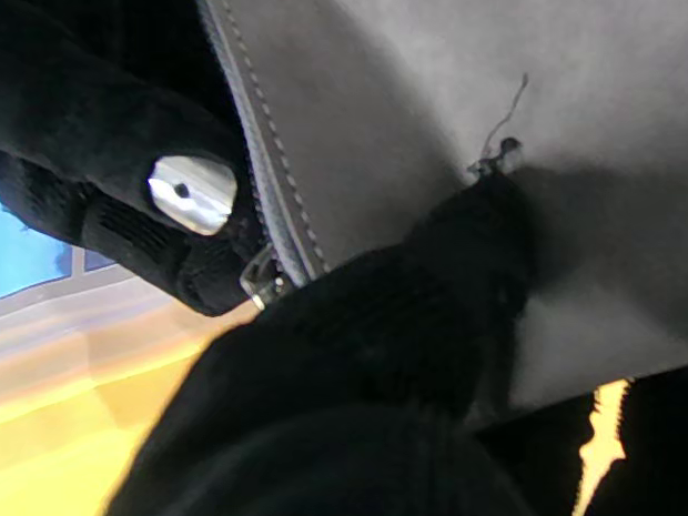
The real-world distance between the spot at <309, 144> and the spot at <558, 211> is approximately 54 mm.
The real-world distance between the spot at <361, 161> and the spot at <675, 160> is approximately 62 mm.
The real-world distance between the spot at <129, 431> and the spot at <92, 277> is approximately 169 mm.
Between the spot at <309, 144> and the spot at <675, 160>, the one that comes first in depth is the spot at <675, 160>.
